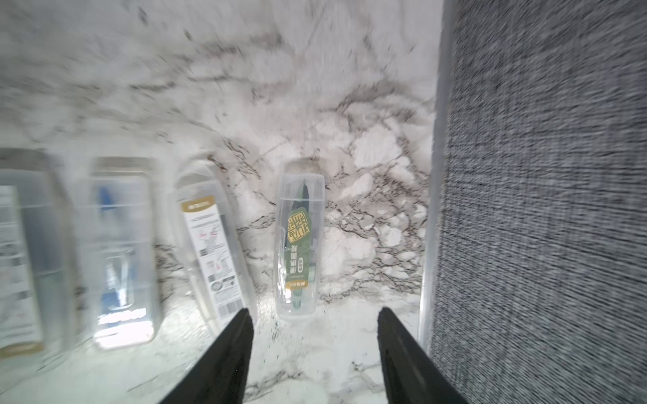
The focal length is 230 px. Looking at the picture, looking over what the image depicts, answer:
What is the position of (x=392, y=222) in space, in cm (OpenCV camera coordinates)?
(8.3, 2.6, 24.8)

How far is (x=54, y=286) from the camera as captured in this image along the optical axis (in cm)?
16.1

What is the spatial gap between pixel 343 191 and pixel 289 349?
158 mm

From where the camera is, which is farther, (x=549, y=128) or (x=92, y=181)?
(x=549, y=128)

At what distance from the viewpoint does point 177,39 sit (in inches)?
6.59

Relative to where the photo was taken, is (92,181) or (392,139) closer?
(92,181)

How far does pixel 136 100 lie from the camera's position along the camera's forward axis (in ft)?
0.539

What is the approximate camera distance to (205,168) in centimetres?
18.4

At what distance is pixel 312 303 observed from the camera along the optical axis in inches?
9.04

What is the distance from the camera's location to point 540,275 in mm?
217

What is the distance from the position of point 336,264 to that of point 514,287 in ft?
0.619

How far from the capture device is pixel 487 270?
0.260 m

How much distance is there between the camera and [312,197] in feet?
0.708

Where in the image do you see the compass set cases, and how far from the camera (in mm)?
(301,244), 218 mm

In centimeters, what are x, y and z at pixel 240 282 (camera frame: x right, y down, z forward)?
(-6.5, 6.8, 19.2)

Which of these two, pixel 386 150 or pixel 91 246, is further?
pixel 386 150

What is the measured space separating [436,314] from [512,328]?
77 millimetres

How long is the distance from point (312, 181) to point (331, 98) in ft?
0.241
